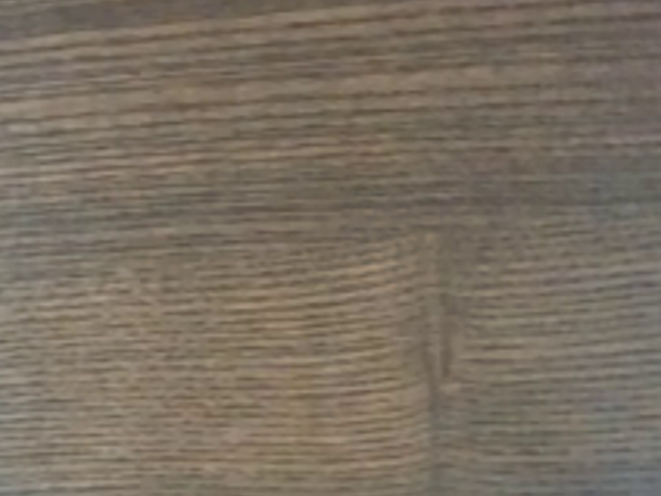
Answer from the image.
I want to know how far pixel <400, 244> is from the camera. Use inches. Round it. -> Approximately 8 in.
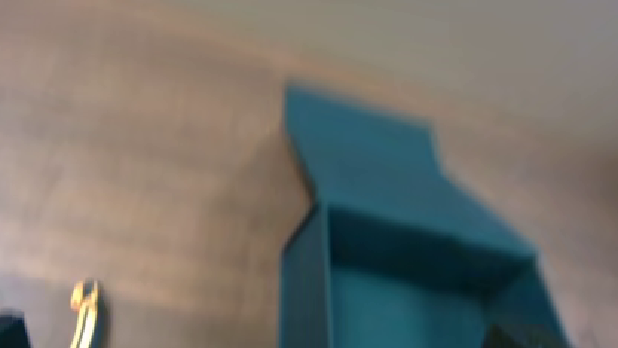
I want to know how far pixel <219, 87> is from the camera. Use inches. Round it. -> Approximately 20 in.
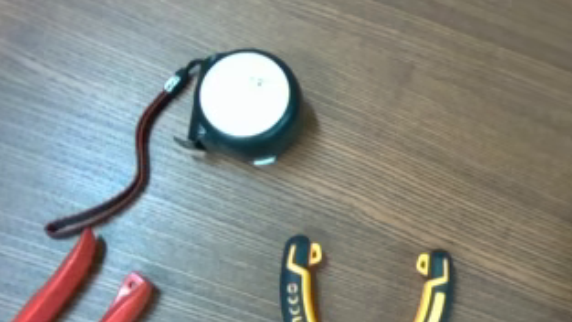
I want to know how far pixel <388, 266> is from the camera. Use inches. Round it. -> Approximately 13 in.
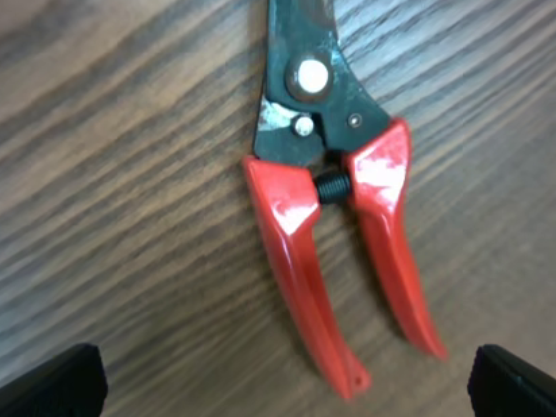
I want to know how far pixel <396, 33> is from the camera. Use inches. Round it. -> Approximately 5 in.
